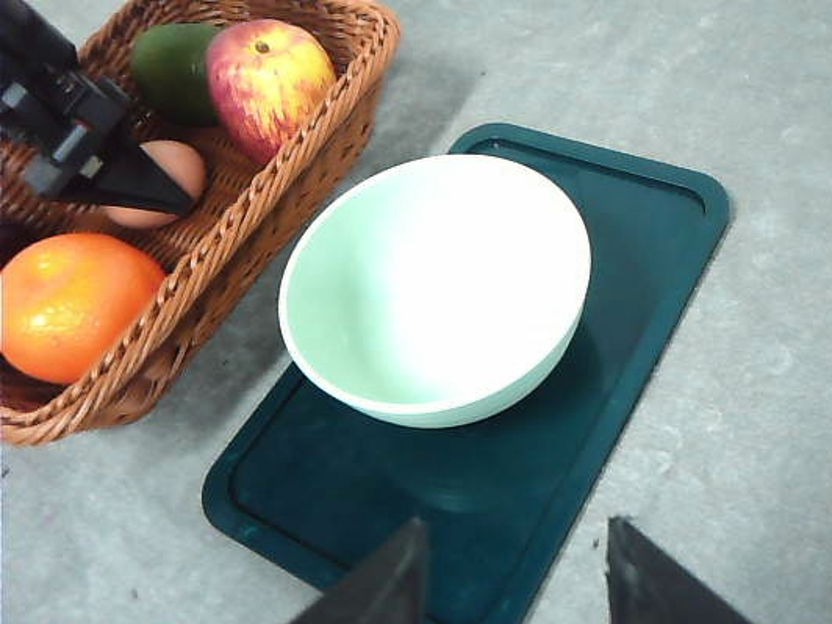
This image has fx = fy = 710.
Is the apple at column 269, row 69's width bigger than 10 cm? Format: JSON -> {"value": false}
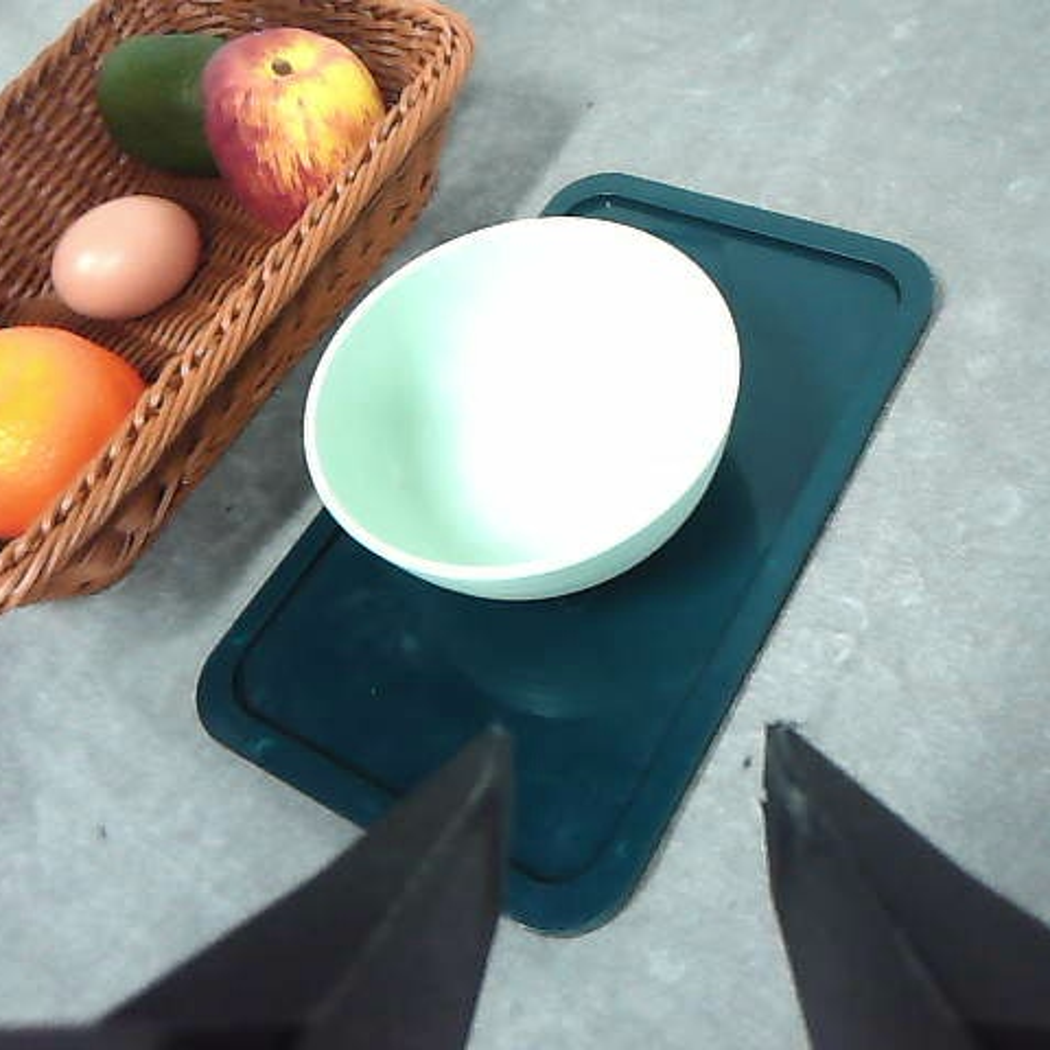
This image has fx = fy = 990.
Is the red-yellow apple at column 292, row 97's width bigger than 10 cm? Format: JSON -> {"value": false}
